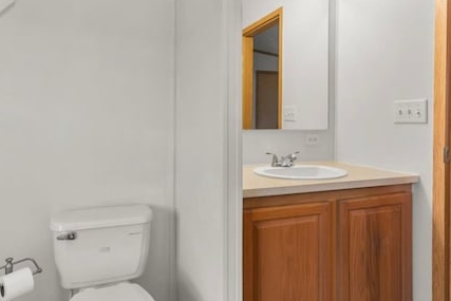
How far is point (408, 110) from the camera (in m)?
1.684
